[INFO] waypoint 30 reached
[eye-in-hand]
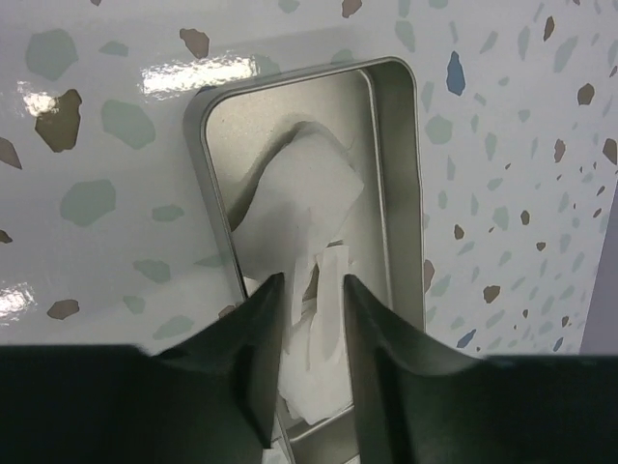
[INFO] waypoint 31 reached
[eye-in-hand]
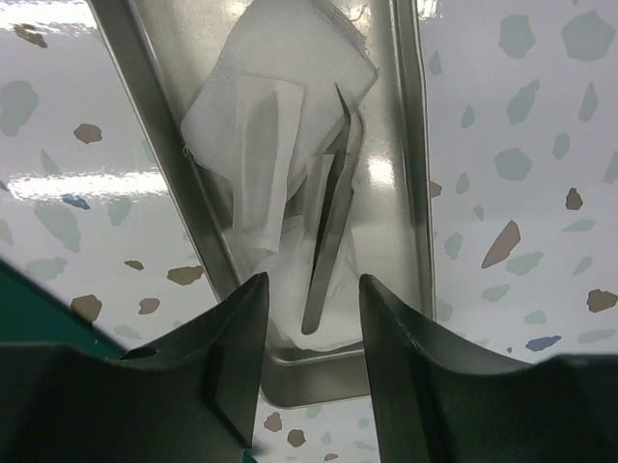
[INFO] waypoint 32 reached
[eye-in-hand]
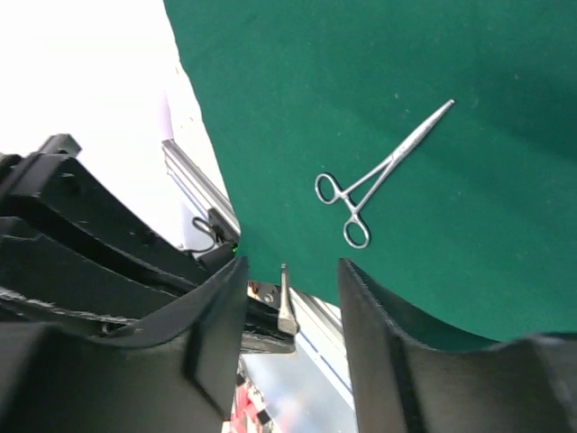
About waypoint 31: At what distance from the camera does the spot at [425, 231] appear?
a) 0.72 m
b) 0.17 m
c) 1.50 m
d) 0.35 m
b
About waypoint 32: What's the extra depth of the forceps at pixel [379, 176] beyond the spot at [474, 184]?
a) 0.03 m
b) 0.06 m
b
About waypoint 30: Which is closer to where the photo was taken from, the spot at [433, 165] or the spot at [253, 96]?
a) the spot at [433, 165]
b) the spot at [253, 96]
b
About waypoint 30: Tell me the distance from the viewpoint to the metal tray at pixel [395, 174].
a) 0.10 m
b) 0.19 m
b
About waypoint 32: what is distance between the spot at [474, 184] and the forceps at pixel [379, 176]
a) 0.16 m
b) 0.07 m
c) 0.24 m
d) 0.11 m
b
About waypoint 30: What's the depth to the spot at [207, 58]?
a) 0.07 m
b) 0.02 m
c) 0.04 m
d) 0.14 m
d
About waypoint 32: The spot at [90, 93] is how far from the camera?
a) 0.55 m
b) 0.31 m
a
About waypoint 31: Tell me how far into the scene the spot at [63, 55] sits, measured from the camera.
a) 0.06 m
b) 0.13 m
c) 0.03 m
b
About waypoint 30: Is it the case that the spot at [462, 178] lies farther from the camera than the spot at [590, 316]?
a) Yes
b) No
b
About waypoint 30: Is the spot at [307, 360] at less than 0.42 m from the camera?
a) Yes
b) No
a
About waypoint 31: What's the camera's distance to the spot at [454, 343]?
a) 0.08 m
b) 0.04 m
a
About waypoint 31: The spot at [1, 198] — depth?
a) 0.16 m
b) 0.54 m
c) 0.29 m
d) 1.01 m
a
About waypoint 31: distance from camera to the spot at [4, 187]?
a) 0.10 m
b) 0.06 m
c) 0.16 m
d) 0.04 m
c
